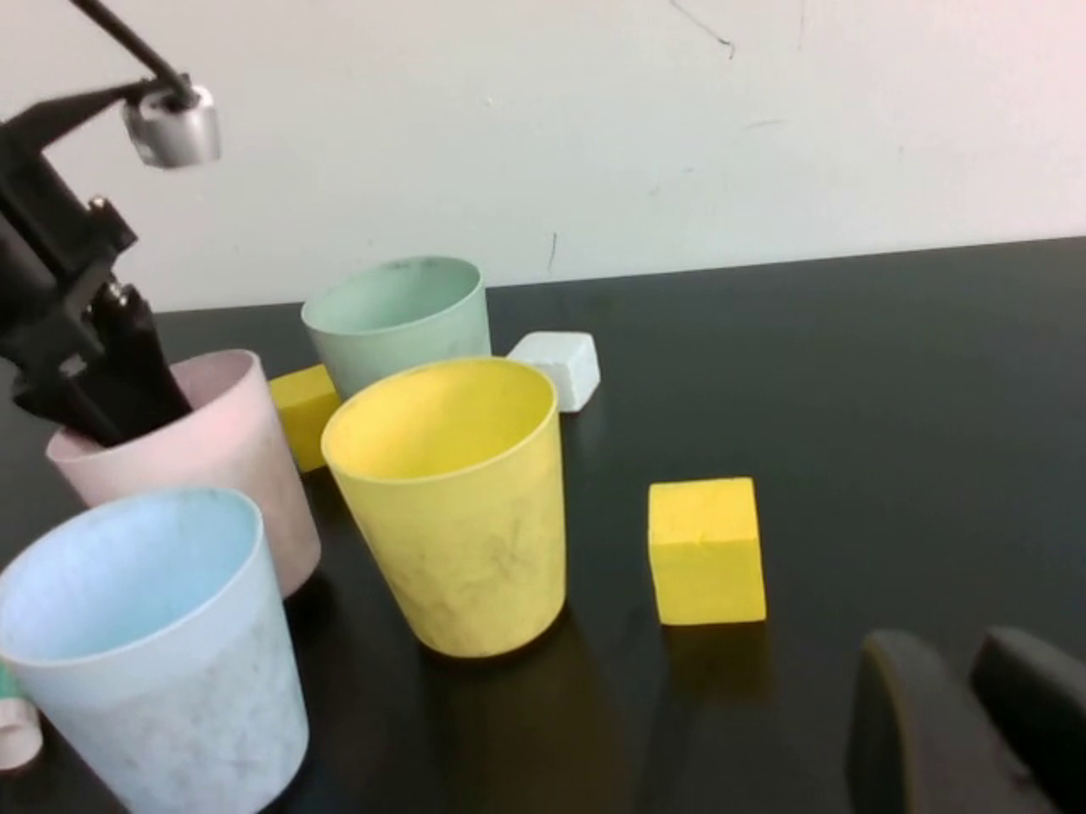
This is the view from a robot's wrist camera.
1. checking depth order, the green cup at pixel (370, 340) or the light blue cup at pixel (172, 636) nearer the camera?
light blue cup
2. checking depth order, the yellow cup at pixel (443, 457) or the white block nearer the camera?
yellow cup
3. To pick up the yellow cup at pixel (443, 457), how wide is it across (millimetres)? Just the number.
68
